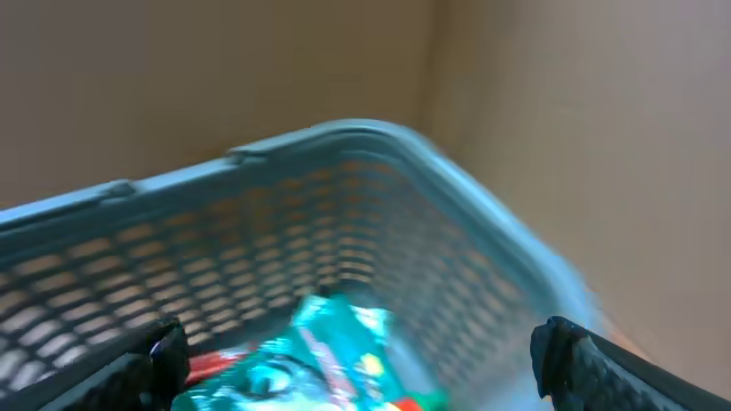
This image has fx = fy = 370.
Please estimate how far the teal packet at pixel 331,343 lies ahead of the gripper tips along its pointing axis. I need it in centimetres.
Still 25.9 centimetres.
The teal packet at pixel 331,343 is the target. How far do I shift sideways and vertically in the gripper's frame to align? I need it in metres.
You'd move 0.042 metres left and 0.273 metres down.
